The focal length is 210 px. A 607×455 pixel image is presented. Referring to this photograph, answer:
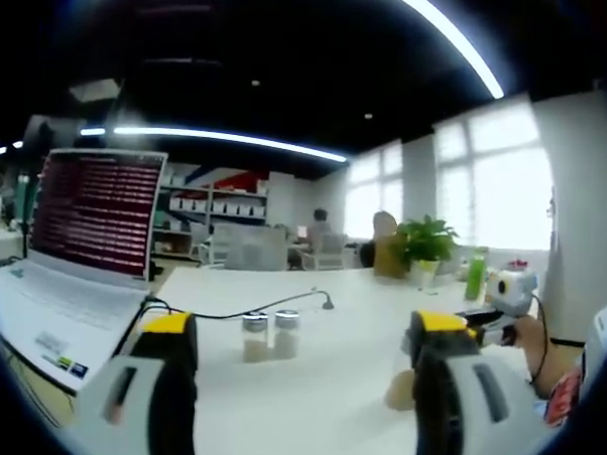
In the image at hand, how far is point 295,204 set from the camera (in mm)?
5216

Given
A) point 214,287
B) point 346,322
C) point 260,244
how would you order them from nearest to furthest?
point 346,322 < point 214,287 < point 260,244

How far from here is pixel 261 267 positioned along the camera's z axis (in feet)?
5.134

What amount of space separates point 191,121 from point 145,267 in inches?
150.53

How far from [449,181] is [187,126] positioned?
14.149 ft

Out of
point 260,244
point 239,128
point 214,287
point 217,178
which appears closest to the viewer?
point 214,287

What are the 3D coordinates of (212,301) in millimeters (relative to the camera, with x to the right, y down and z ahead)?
(-283, 231, 586)

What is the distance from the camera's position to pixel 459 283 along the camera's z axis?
943 millimetres

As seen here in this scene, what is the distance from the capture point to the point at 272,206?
16.488 feet

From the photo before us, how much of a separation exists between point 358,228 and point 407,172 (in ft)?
4.778

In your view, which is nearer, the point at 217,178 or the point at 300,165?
the point at 217,178

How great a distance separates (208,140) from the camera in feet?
13.434

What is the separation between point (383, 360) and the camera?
0.329 meters

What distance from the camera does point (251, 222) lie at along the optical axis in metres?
4.836

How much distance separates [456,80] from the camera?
1.560 meters

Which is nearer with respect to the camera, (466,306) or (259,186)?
(466,306)

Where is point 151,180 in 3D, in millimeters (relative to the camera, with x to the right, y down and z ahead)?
(-267, -81, 296)

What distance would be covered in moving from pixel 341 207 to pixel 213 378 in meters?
4.462

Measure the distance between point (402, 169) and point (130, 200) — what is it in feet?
11.271

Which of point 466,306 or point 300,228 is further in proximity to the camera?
point 300,228

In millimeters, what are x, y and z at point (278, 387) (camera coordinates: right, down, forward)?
(-38, 244, 254)

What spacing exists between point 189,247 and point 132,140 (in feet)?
9.336

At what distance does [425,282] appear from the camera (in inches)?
34.24
